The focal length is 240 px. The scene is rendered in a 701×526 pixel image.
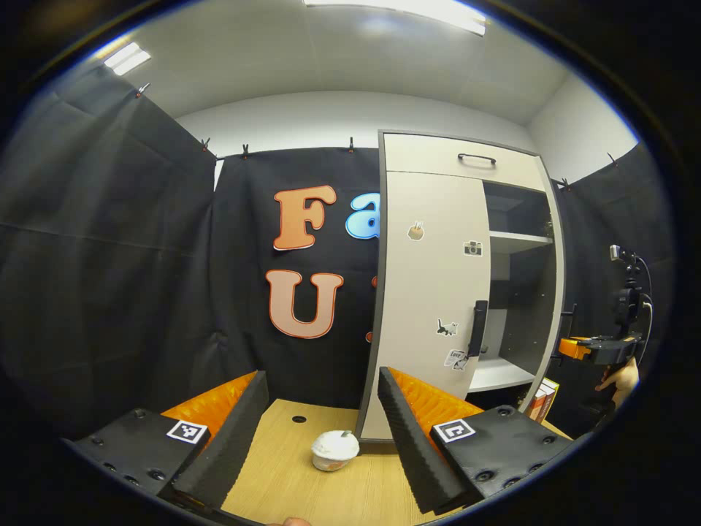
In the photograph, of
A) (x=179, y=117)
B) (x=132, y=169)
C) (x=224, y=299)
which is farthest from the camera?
(x=179, y=117)

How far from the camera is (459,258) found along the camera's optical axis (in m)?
0.54

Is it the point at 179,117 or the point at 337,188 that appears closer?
the point at 337,188

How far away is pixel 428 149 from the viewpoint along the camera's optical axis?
0.58 m

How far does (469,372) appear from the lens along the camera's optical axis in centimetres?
50.0

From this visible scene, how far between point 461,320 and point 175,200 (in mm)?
1130

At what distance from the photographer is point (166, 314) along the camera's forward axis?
2.218 ft

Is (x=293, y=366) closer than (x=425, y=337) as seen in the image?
No

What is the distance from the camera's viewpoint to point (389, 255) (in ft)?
1.84

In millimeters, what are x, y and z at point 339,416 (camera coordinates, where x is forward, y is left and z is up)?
(864, 20, -806)

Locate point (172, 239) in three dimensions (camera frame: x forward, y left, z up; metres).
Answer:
(0.743, 0.714, 0.111)

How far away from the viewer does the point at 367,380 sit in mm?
539

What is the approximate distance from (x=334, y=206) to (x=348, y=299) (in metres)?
0.50

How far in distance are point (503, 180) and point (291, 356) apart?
1.20m

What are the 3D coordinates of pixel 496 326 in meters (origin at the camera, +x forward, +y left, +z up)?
(0.800, -0.617, -0.287)

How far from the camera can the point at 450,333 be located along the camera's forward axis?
0.52m

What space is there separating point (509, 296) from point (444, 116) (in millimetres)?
1935

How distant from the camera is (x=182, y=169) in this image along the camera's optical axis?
76.8 centimetres

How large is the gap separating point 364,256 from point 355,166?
21.17 inches

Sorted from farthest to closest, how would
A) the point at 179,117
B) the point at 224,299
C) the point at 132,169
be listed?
the point at 179,117, the point at 224,299, the point at 132,169

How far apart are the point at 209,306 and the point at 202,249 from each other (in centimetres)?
32.0

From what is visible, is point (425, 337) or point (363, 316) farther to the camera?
point (363, 316)

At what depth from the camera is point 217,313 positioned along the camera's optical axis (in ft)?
3.26
